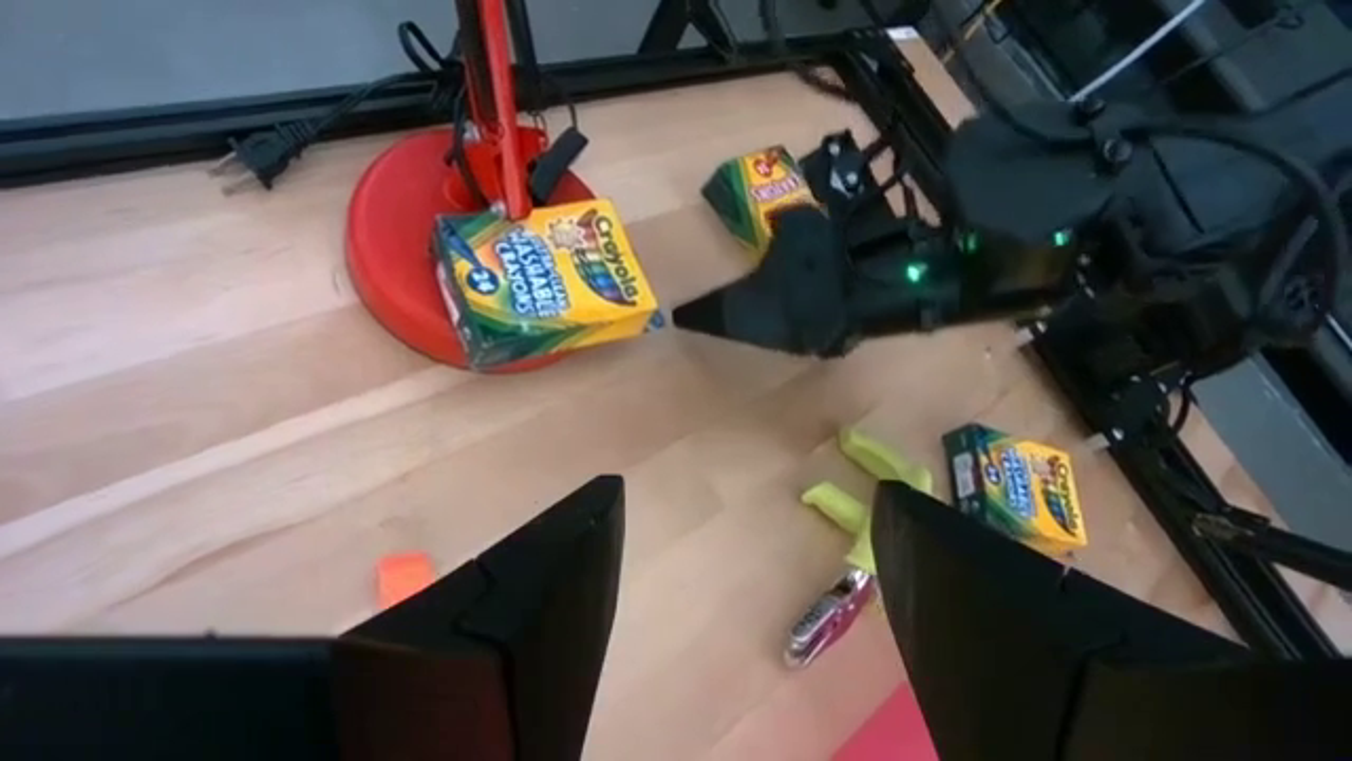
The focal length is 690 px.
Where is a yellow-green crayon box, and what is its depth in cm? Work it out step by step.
Location: (546, 292)
Edge pixels: (444, 296), (634, 255)
Size in pixels = sqrt((634 - 444)^2 + (296 - 255)^2) = 194 px
Physical size: about 10.1 cm
Depth = focal length * physical size / size in pixels = 690 * 10.1 / 194 = 35.9 cm
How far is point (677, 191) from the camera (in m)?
0.49
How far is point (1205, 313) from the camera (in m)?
0.49
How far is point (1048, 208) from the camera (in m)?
0.27
